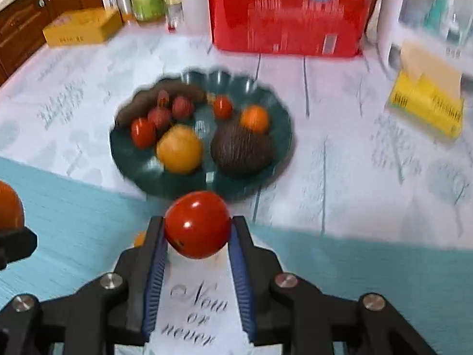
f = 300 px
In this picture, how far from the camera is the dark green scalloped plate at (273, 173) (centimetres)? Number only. 35.6
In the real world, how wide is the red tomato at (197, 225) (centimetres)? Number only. 2.5
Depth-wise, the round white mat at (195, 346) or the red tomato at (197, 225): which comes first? red tomato
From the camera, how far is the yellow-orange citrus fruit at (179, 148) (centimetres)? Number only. 33.0
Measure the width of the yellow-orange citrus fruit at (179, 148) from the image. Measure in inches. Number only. 2.1
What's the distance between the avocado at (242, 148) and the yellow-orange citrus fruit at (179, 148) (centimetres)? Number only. 7.0
